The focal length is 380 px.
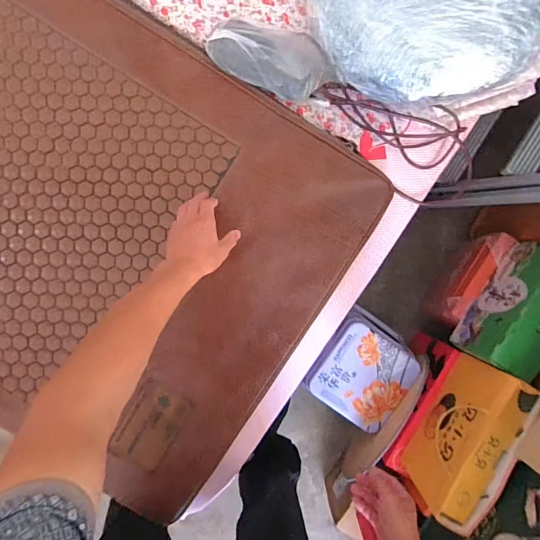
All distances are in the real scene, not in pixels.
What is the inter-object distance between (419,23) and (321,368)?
2.599 ft

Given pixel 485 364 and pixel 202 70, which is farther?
pixel 485 364

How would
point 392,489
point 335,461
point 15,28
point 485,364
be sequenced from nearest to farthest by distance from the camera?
point 392,489 → point 15,28 → point 485,364 → point 335,461

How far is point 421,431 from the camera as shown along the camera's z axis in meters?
1.013

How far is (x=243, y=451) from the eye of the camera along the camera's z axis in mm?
840

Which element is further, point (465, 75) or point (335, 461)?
point (335, 461)

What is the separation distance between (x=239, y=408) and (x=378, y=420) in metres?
0.466

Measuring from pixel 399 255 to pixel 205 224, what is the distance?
935 mm

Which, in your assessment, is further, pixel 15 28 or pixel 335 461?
pixel 335 461

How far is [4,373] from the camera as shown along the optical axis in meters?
0.744

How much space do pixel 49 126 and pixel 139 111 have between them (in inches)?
6.88

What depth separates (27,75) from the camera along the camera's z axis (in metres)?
0.734

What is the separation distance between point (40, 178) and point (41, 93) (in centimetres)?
15.9

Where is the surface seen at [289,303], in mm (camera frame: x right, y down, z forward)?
(38, 65, 738)

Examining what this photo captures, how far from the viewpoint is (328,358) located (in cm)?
103.1

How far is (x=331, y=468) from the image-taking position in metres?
1.332

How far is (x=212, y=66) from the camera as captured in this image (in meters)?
0.717

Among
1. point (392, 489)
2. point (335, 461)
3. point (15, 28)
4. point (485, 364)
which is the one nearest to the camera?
point (392, 489)

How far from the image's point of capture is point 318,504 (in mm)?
1328

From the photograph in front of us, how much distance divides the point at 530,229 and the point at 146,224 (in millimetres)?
989

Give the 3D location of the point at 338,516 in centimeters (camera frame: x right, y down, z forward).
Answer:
(20.3, 72.8, 113.4)

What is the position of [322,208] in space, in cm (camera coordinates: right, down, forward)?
(9.8, -11.5, 71.9)

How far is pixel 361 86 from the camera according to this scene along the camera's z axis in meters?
0.729
